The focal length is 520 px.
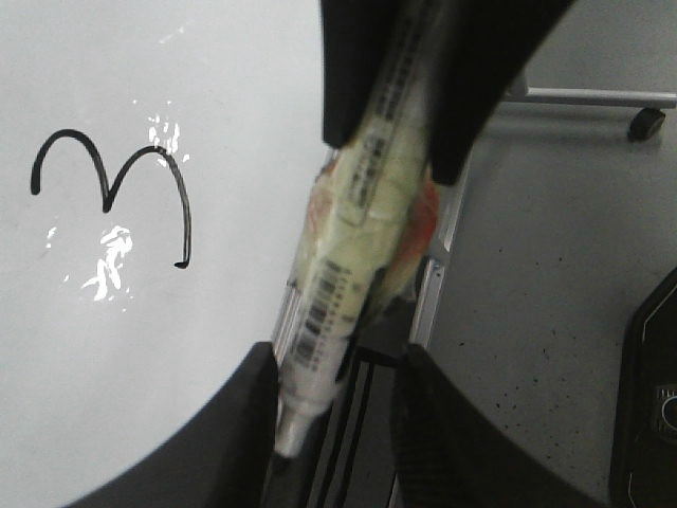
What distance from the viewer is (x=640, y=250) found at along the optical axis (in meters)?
1.024

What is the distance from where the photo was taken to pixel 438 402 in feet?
0.286

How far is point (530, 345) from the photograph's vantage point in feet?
3.371

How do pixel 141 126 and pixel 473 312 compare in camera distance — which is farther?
pixel 473 312

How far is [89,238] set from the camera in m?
0.237

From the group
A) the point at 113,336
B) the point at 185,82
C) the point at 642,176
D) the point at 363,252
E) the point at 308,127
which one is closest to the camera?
the point at 363,252

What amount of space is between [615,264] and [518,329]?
0.226m

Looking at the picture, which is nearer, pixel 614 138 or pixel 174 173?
pixel 174 173

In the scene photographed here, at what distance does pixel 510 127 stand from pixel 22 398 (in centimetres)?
115.8

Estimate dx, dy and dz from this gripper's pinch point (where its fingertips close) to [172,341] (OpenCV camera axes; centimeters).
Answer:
(-7.9, 1.9, 13.5)

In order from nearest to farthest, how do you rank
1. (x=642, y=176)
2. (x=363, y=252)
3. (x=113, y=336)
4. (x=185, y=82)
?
(x=363, y=252) → (x=113, y=336) → (x=185, y=82) → (x=642, y=176)

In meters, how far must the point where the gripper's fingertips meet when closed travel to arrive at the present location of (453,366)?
0.997

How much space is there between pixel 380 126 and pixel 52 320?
0.196 meters

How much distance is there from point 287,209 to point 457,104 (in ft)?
0.672

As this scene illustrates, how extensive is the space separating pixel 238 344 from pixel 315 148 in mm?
116

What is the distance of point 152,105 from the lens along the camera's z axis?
0.838 feet

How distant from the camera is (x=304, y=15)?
0.301 m

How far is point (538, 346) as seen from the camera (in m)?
1.022

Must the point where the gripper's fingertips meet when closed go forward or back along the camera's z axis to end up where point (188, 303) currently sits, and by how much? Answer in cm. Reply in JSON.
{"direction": "forward", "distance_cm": 14.0}

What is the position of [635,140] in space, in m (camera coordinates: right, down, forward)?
(0.616, -0.192, 1.096)

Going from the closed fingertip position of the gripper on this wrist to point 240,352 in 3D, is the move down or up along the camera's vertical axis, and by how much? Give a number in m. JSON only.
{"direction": "down", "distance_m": 0.028}

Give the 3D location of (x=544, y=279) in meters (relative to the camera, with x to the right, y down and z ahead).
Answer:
(0.416, 0.096, 1.065)

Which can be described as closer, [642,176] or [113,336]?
[113,336]

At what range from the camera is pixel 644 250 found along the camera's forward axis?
1022mm

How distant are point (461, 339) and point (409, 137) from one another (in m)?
1.035

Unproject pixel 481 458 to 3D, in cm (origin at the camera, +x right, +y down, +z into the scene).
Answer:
(2.0, 3.1, 7.2)

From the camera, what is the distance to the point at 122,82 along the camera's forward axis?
24.9 cm
